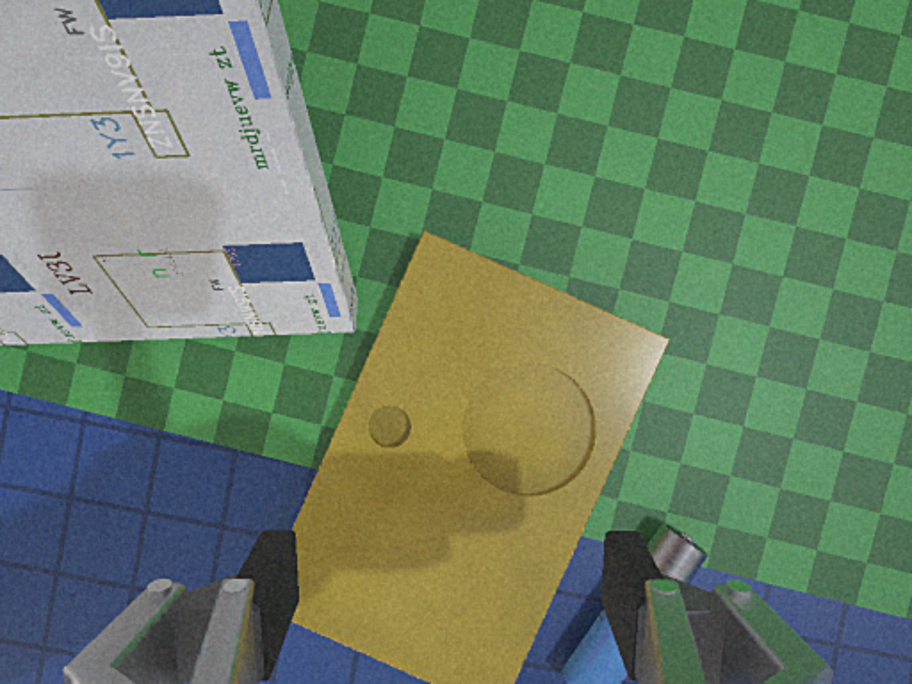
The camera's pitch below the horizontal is 88°.
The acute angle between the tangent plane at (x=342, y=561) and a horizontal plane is 0°.
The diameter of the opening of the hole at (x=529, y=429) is 0.05 m.
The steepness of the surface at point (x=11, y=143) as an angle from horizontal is 57°.
